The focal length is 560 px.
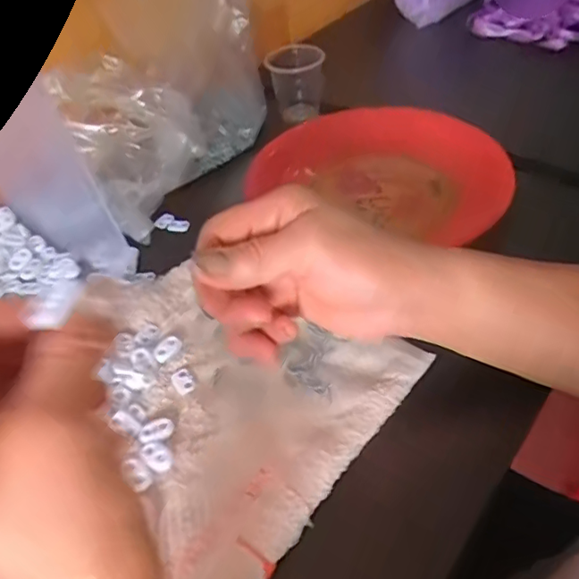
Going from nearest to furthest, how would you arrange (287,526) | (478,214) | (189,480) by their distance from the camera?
(287,526)
(189,480)
(478,214)

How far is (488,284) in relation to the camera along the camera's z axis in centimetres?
30.2

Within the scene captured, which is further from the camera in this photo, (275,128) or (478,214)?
(275,128)

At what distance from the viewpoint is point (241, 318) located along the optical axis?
293 millimetres

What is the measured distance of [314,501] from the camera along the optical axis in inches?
12.13

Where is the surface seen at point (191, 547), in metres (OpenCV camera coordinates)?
(-0.052, 0.137, 0.299)

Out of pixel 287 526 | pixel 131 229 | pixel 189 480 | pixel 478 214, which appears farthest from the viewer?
pixel 478 214

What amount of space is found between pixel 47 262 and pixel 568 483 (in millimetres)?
895

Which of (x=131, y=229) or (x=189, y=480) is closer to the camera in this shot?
(x=189, y=480)

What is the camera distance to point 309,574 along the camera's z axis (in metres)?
0.514

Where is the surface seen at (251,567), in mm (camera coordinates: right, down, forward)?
(-19, 142, 287)

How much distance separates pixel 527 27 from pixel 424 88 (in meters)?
0.279

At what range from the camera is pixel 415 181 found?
20.03 inches

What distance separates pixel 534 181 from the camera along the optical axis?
50.8 cm

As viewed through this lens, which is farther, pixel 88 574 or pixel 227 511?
pixel 227 511

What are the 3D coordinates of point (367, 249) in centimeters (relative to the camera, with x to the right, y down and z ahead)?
(3.9, -2.0, 27.9)

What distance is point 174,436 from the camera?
349mm

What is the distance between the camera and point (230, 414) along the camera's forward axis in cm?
35.5

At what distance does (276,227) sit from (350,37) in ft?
2.798

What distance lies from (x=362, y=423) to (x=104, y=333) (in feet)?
0.612

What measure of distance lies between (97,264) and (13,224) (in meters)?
0.100

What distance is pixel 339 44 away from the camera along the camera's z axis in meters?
1.081

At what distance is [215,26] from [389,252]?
363mm
